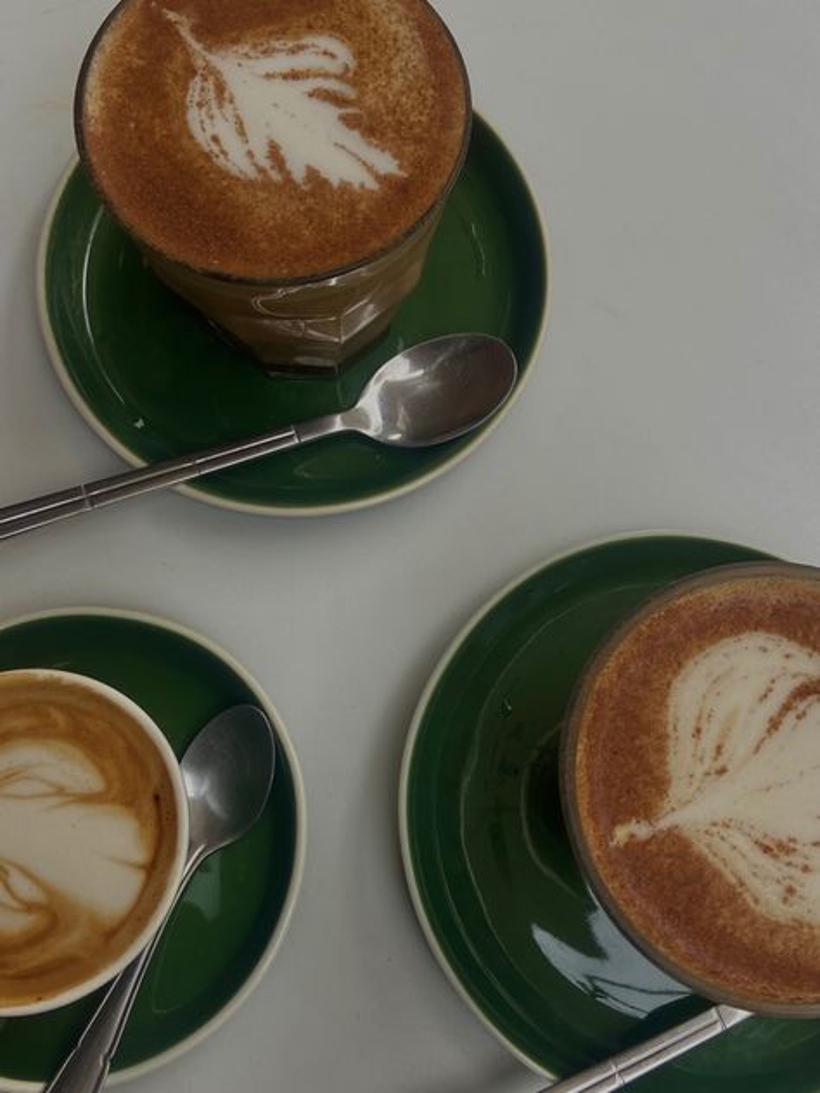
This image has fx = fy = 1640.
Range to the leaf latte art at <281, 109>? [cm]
About 40.4 centimeters from the camera.
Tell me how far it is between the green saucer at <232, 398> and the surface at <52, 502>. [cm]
I'd say 5.6 centimeters.
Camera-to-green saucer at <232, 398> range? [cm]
44.3 centimeters.
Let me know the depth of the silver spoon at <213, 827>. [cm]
That's 41.1 centimeters.
